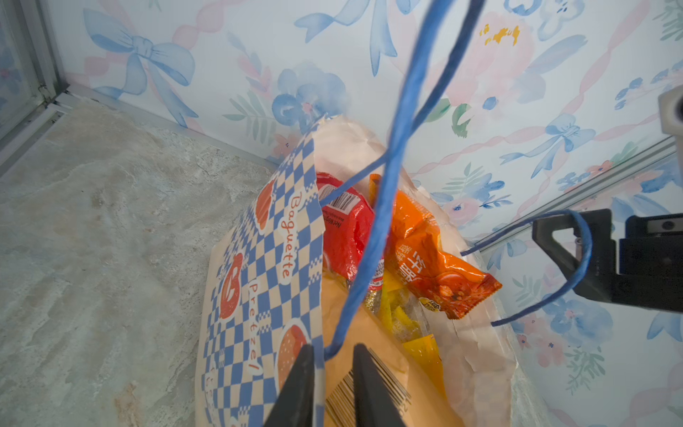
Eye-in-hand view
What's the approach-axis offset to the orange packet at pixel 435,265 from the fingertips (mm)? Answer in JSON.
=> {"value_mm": 114}
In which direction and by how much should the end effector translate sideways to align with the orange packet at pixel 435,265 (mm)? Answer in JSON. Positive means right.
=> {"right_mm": 91}
